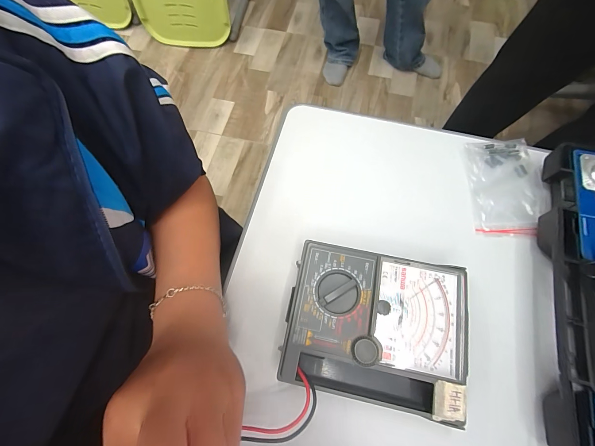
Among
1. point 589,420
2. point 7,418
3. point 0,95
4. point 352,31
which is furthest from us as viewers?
point 352,31

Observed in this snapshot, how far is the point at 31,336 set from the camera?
184 millimetres

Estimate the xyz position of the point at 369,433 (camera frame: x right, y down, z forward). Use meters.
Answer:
(0.061, 0.179, 0.241)

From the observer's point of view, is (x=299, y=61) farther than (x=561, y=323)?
Yes

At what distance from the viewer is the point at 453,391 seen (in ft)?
0.72

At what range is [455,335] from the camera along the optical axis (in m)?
0.24

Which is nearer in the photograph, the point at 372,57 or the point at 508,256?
the point at 508,256

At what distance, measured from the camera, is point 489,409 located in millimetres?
249

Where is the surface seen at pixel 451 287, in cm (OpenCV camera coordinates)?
(13.7, 5.7, 25.3)

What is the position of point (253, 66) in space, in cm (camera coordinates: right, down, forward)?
(-19.2, -67.6, 122.6)

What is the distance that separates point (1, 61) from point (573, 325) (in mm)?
411

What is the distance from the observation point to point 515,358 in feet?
0.86

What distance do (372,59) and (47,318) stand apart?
1293 mm

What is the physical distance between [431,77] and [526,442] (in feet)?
3.98

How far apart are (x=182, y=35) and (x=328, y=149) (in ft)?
4.15

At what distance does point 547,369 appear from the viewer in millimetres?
254

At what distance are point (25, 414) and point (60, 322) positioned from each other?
63 mm

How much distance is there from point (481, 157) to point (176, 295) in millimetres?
345

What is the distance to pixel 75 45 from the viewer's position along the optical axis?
19.8 cm

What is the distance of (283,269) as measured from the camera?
0.984 ft

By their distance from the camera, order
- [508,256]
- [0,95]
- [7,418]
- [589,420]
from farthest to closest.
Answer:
[508,256] → [589,420] → [7,418] → [0,95]

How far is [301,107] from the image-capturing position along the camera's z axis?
36.8 cm

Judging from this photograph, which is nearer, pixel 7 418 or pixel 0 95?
pixel 0 95
